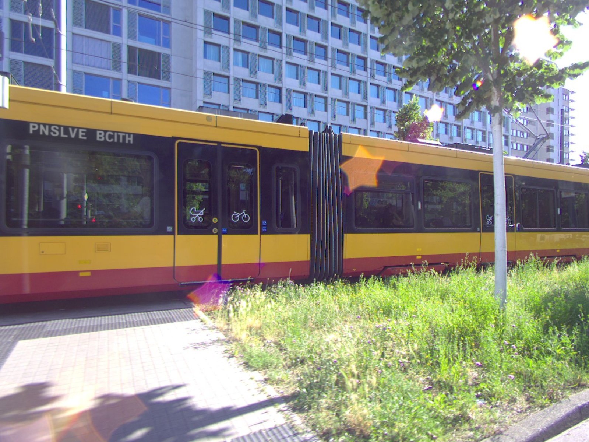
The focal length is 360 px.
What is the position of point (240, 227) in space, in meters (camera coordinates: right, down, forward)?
(-0.97, 0.11, 6.65)

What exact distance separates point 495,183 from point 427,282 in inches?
117

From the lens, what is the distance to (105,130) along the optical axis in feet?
18.9

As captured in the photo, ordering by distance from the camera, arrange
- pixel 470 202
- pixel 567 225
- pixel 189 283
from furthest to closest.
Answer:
pixel 567 225 > pixel 470 202 > pixel 189 283

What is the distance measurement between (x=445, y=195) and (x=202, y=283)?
6.46m

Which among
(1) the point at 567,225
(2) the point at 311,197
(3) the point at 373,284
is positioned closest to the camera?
(3) the point at 373,284

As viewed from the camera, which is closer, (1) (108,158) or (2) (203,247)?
(1) (108,158)

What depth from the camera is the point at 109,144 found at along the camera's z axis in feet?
18.9

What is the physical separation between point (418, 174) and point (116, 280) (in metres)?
6.77

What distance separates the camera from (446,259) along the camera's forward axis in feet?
29.9

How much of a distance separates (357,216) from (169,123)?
425 centimetres

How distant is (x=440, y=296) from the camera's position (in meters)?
6.93

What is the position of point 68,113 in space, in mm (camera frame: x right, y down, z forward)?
(-3414, -1550, 5576)

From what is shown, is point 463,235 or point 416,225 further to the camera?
point 463,235

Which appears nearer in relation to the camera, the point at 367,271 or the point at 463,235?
the point at 367,271

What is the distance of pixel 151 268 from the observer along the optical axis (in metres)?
6.03

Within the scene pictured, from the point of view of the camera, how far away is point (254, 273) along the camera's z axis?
678cm

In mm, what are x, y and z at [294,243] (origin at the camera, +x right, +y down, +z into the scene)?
(3, 425, 7243)

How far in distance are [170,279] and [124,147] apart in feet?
7.17

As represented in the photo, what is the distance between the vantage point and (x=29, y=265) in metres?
5.30

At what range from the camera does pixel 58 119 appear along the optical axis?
551cm

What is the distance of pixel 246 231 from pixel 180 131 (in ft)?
6.58

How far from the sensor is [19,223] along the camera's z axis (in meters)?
5.31
